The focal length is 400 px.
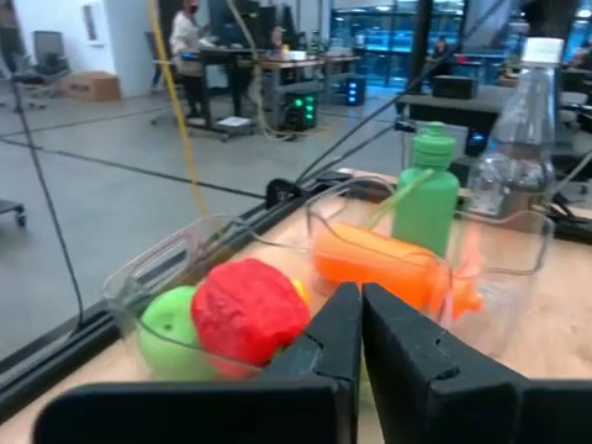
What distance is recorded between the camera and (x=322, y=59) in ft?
15.87

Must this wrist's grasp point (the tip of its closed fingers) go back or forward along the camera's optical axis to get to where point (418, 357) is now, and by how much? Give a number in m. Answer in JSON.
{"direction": "back", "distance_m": 0.044}

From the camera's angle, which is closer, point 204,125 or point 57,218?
point 57,218

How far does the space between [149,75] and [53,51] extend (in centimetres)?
117.0

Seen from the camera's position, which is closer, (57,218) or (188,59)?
(57,218)

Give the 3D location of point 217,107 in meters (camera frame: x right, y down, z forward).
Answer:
(-0.951, -1.401, 5.002)

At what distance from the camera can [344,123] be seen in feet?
16.24

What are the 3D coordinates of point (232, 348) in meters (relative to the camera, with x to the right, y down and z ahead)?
(-0.042, 0.085, 0.271)

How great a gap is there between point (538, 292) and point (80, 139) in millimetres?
4567

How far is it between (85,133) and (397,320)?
497.7cm

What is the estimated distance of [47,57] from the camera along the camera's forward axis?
17.705 feet

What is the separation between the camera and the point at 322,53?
4.98 m

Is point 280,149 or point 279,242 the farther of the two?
point 280,149

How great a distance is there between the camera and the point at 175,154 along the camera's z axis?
152.38 inches

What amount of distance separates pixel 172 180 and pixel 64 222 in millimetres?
908

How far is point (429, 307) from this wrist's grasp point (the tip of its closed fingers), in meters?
0.34

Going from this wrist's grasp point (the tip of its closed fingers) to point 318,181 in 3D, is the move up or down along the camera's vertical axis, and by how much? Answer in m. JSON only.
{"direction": "up", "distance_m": 0.101}

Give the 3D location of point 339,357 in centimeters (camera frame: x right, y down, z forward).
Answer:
(0.7, 2.2, 6.5)

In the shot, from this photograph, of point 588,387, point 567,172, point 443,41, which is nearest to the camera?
point 588,387

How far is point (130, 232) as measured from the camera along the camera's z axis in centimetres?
245.2

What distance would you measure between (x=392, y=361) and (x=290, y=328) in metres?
0.20

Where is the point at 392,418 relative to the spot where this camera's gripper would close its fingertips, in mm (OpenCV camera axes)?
(1, 19, -31)

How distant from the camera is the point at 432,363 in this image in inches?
2.44

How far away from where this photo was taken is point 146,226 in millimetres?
2541

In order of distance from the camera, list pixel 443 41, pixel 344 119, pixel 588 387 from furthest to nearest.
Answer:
pixel 344 119, pixel 443 41, pixel 588 387

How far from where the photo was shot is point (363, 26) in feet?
16.70

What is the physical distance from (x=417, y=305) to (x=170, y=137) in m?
4.36
